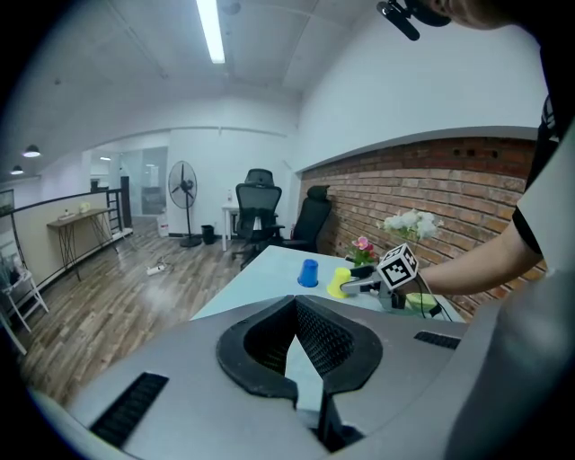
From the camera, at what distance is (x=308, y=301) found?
0.095m

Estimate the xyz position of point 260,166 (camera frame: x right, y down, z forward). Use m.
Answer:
(-0.608, -1.175, 2.415)

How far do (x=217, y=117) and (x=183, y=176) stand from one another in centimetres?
128.8

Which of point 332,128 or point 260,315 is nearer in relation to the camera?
point 260,315

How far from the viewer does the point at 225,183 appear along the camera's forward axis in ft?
7.668

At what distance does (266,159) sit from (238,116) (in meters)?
1.015

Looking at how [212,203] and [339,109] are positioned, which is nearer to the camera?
[339,109]

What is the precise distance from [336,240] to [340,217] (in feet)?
0.781

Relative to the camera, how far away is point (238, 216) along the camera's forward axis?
1.743 meters

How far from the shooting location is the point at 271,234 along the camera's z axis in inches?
66.69

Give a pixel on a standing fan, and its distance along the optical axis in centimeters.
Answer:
(182, 184), 186.3 centimeters

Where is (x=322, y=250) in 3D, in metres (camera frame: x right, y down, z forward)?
(0.360, 0.269, 1.663)

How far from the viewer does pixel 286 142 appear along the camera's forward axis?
7.855 ft

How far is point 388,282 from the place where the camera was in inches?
10.37

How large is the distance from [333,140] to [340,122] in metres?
0.184

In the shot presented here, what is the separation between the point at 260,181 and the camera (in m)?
1.449

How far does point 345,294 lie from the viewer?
38.3cm

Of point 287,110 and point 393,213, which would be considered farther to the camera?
point 287,110
